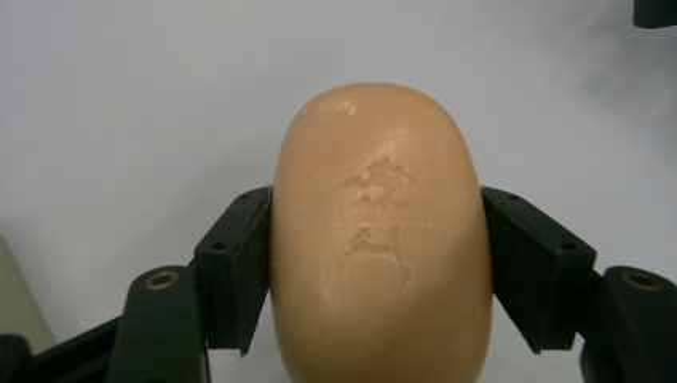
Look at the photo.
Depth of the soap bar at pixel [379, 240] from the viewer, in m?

roughly 0.074 metres

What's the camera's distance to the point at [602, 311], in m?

roughly 0.061 metres

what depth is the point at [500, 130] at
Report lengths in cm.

roughly 20.1 centimetres

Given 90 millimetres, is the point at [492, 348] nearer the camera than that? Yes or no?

no

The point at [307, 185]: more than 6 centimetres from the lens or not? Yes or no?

yes

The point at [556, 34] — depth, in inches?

roughly 9.3 inches

